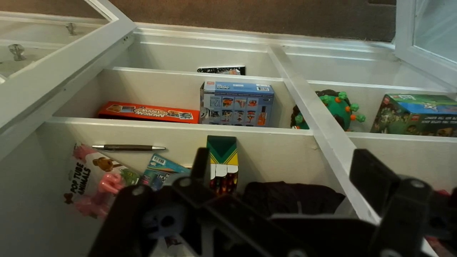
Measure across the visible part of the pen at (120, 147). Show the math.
Physical size ≈ 13.4 cm
Edge pixels: (93, 147), (165, 147)
Size in the image = 165 - 93 = 72 px
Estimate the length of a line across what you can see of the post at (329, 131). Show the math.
Physical size ≈ 5.0 cm
Edge pixels: (315, 139), (339, 126)
Size in the image = √((339 - 315)² + (139 - 126)²) = 27 px
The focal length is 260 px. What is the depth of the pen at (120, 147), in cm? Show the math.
Distance from the camera = focal length · physical size / size in the image = 260 · 13.4 / 72 = 48.4 cm
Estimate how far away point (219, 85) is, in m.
0.707
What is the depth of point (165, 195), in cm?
11.4
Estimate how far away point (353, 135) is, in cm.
52.7
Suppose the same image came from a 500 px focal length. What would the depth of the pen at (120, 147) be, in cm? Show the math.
Distance from the camera = focal length · physical size / size in the image = 500 · 13.4 / 72 = 93.1 cm
